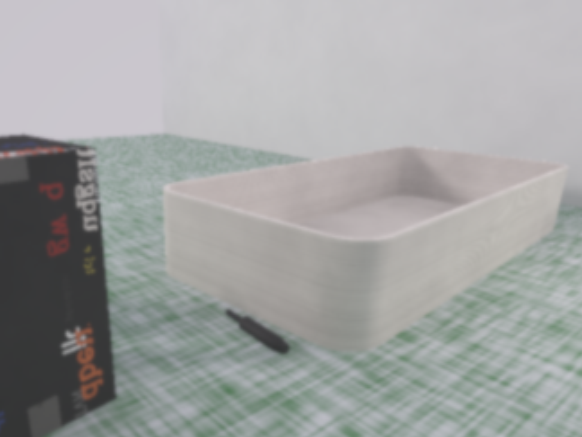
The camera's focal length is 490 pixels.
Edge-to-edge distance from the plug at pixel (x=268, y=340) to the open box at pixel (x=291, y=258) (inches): 0.5
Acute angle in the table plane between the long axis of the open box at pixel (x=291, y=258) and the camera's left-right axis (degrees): 50
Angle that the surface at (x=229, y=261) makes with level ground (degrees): 90
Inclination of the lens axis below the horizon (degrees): 15
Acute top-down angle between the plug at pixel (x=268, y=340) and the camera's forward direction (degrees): 42
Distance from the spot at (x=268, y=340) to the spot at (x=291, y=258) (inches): 1.9
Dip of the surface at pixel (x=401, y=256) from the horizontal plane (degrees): 90
